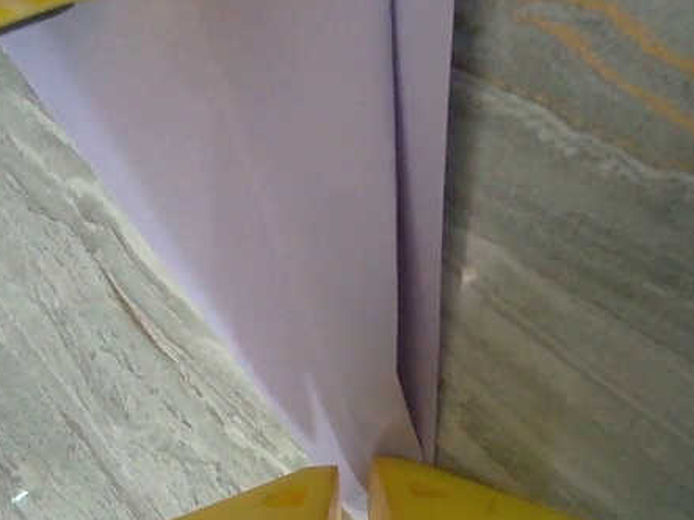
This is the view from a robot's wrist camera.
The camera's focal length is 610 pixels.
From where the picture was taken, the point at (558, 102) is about 0.060 metres away.
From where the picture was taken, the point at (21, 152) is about 0.131 metres away.
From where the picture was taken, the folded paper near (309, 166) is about 0.080 metres away.
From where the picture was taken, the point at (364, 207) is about 0.076 metres away.
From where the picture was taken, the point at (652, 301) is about 0.060 metres away.
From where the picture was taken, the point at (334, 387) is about 0.091 metres away.
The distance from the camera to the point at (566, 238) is 0.064 metres.
